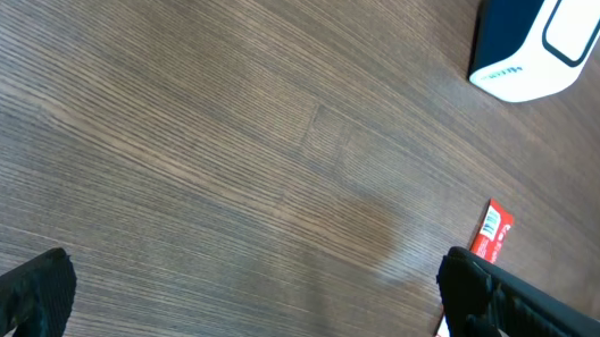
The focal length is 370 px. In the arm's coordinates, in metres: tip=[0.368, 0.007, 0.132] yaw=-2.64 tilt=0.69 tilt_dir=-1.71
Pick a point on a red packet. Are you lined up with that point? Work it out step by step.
Red packet: at (491, 234)
Going straight down, the gripper lands at: (151, 209)
Gap right in the image: about 0.346 m
Gap up in the image: about -0.041 m
Image right, in the arm's axes = (cos(yaw), sin(yaw)) = (cos(-2.64), sin(-2.64)) = (-0.877, -0.481)
Image up, in the arm's axes = (-sin(yaw), cos(yaw)) = (0.481, -0.877)
Move = gap right * image right + gap up * image up = 0.346 * (-0.877, -0.481) + (-0.041) * (0.481, -0.877) = (-0.323, -0.130) m
New position = tip + move = (0.368, 0.007) + (-0.323, -0.130) = (0.045, -0.123) m
Length of the move = sqrt((-0.323)^2 + (-0.130)^2) = 0.348 m
Lined up (within 0.02 m)? 0.348 >= 0.02, so no
